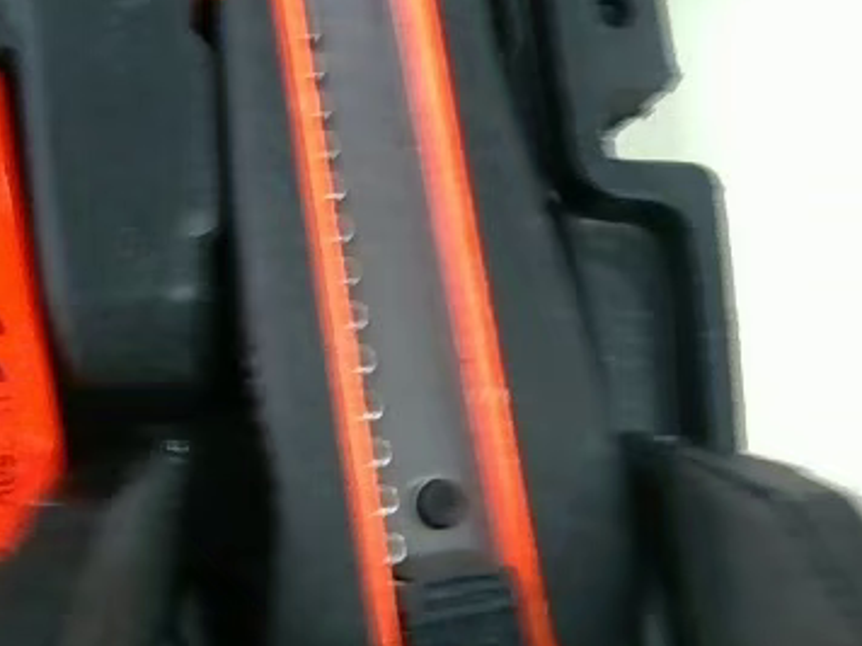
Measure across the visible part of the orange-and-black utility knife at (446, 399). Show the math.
Real size ≈ 3.6 cm
Edges: (259, 409), (603, 391)
Size in the image = √((603 − 259)² + (409 − 391)²) = 344 px
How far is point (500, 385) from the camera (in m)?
0.098
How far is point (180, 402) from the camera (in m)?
0.105
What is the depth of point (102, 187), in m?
0.101
